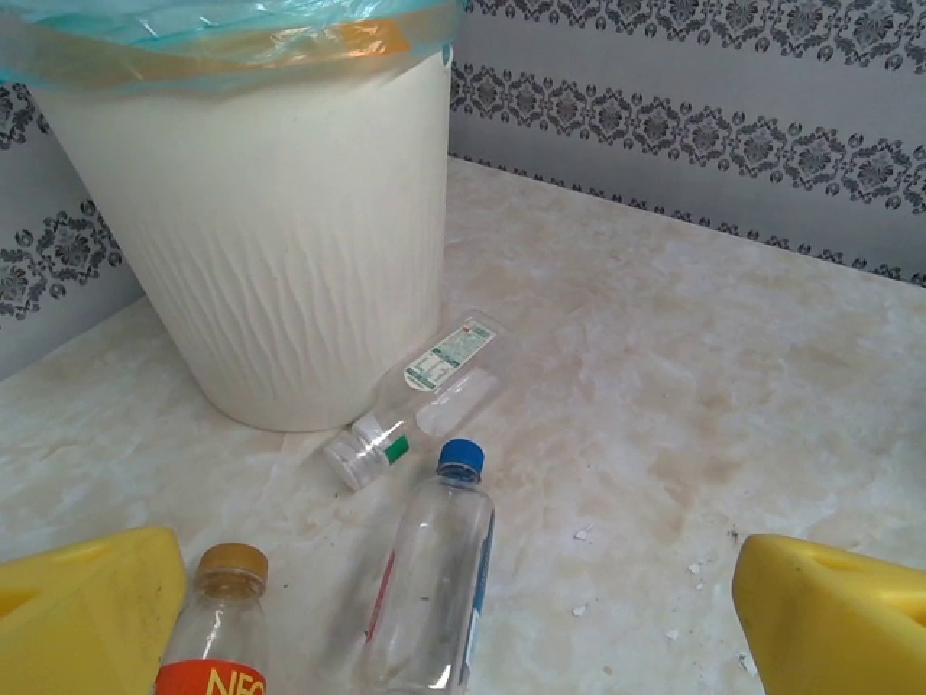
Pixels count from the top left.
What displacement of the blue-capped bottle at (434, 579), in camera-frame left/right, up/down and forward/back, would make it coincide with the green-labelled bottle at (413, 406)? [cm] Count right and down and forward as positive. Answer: [-1.7, -10.4, 5.6]
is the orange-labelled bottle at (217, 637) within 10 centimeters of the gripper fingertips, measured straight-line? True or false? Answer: false
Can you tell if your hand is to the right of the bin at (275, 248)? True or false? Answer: true
